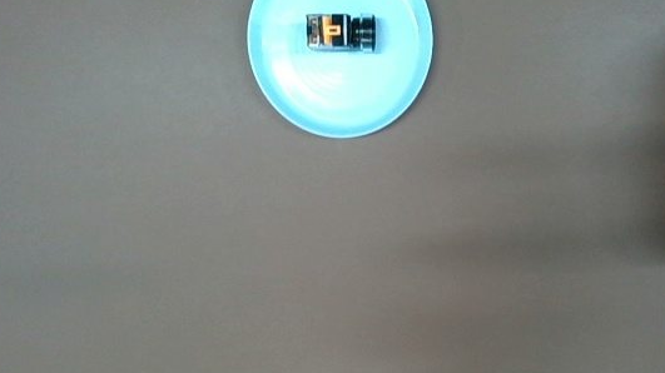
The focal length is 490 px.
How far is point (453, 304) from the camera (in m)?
0.578
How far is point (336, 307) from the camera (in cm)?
58.1
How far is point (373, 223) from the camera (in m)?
0.552
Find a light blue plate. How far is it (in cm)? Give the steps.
Location: (333, 94)
Opposite edges: (247, 41), (432, 41)
Size in the image = 432 - 247 = 185 px
Physical size: about 18.6 cm
Depth = focal length * physical size / size in the image = 490 * 18.6 / 185 = 49.3 cm
